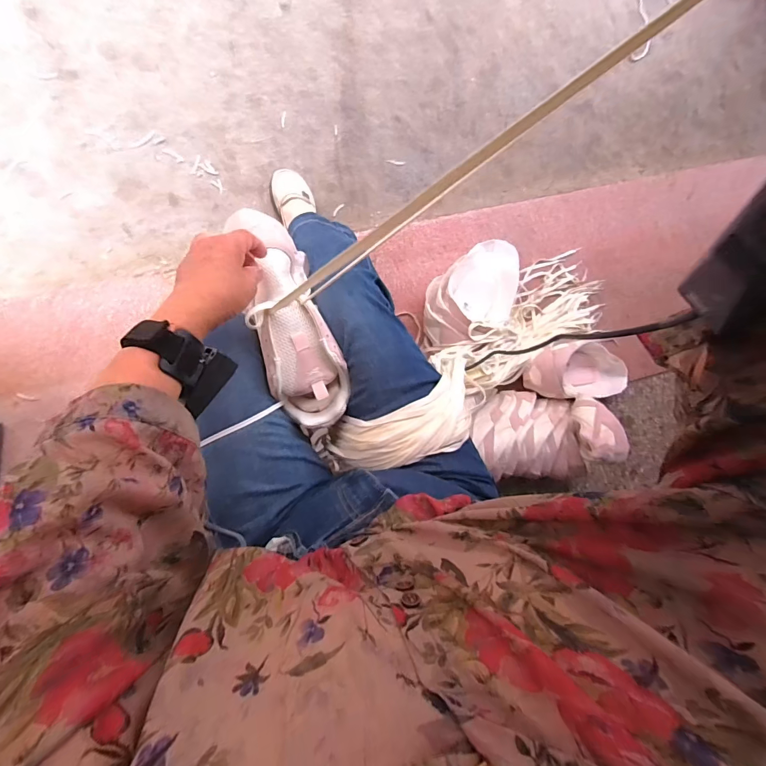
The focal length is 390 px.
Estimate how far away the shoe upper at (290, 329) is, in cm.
47.7
